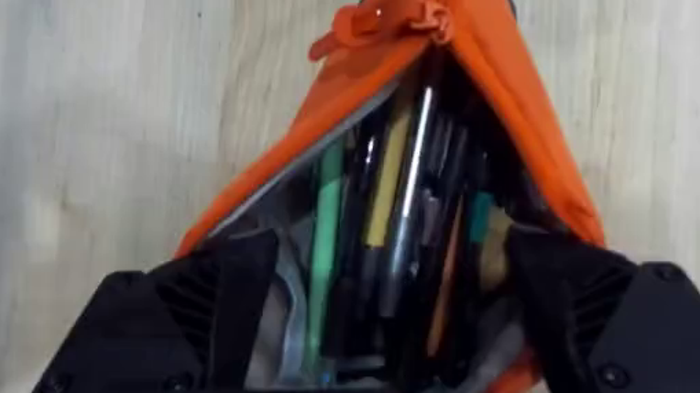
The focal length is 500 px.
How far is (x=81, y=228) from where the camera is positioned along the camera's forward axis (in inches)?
10.51

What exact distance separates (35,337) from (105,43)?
0.505 feet

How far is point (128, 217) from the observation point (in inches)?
10.48

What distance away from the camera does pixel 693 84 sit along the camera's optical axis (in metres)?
0.257

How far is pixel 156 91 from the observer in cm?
27.1

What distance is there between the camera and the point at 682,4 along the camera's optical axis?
0.261m

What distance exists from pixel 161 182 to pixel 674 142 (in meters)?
0.270

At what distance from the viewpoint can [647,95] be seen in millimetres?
258

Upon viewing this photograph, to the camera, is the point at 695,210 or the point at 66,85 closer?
the point at 695,210

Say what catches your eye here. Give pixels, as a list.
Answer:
- bag (521,88)

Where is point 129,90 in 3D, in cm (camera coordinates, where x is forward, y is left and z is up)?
(27.1, 11.3, 5.5)

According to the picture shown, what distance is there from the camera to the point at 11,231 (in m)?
0.268

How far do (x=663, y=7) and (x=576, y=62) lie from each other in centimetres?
5.8

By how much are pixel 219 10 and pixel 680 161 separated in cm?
25.7

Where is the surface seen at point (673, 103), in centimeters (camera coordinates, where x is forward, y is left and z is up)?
(25.7, -17.3, 5.0)

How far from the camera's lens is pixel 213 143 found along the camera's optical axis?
0.267m
